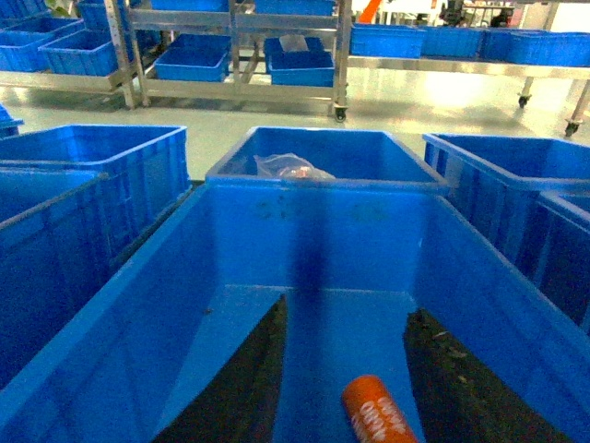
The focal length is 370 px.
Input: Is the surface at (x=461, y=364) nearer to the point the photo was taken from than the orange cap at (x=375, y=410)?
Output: Yes
